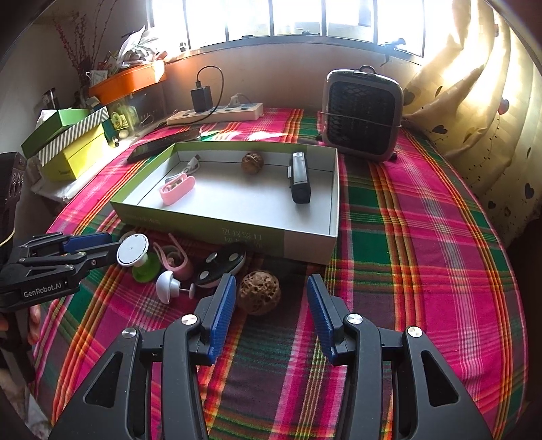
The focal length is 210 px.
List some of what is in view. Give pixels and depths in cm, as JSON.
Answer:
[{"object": "brown walnut", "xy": [259, 293], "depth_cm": 12.5}]

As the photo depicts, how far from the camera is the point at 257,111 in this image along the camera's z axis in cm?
42.5

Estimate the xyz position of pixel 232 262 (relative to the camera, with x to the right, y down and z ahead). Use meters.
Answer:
(-0.026, 0.025, 0.145)

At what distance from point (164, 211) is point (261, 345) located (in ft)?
0.438

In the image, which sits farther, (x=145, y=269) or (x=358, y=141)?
(x=358, y=141)

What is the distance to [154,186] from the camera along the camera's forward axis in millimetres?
258

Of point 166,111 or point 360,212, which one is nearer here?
point 360,212

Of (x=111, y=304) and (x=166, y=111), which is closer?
(x=111, y=304)

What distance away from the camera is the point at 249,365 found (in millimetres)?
115

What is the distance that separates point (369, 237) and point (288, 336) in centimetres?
11.7

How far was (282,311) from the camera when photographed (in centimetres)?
14.1

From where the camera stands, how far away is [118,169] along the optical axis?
32.8 centimetres

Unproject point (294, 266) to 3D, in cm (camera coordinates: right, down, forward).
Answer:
(2.0, 3.2, 16.6)

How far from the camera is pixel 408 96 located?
34.7cm

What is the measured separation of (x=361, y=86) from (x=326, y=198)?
16.5 centimetres

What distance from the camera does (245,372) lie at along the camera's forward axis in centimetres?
11.1

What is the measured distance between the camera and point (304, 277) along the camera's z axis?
0.522 feet

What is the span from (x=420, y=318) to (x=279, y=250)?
0.131m
